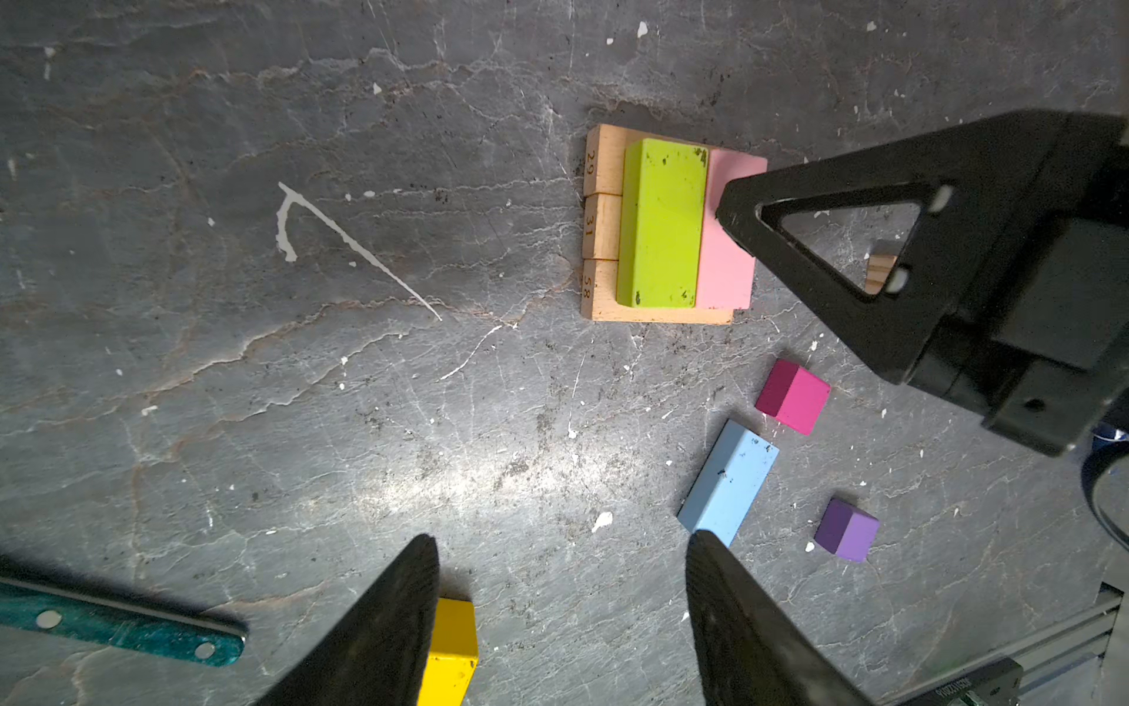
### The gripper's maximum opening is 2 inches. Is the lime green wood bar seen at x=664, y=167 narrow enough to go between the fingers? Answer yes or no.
Yes.

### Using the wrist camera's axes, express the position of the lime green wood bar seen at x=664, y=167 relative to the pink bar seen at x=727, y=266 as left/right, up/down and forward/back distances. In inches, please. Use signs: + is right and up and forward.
(-1.2, 1.3, -0.7)

